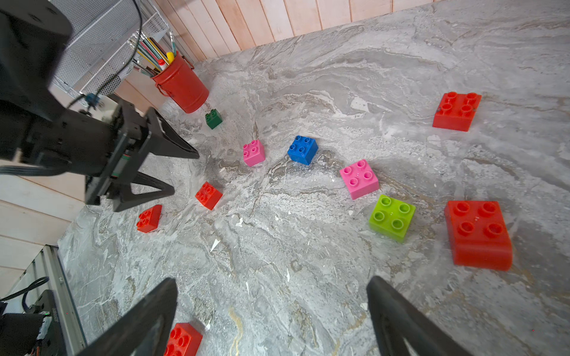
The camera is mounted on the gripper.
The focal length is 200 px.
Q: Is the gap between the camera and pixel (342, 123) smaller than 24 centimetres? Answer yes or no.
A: No
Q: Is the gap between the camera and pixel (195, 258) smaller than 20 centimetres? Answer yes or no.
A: No
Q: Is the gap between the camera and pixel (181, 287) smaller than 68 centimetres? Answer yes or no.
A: Yes
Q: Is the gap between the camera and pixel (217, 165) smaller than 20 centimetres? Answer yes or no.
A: No
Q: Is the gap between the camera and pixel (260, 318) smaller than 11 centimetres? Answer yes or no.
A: No
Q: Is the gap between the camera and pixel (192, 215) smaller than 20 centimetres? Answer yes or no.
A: No
